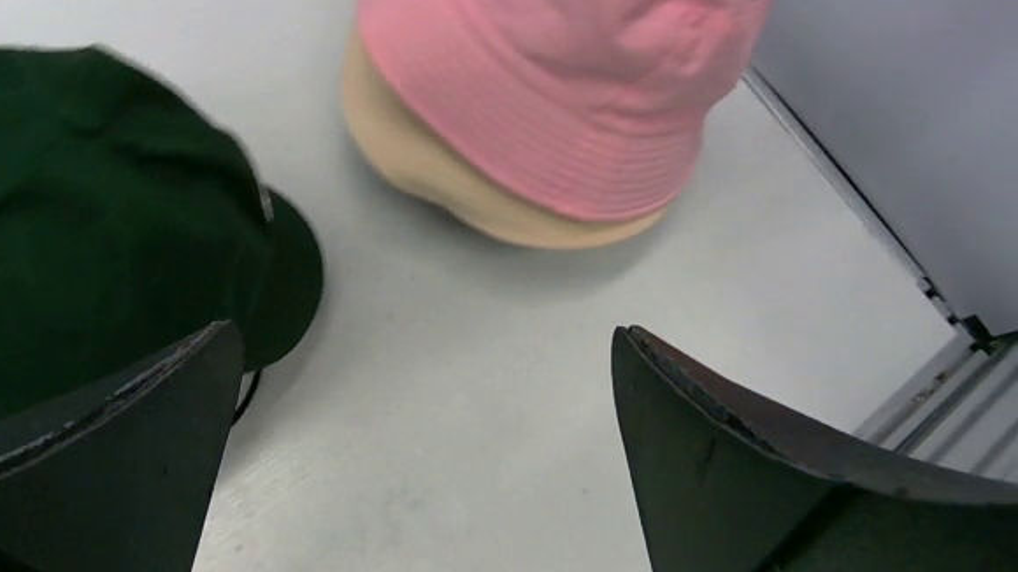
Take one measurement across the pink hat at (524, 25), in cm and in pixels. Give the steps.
Physical size: about 21.3 cm
Endpoints: (358, 25), (762, 25)
Size in pixels = 762 - 358 = 404 px
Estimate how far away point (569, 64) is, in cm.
34.8
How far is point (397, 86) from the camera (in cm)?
39.0
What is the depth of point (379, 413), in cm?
47.7
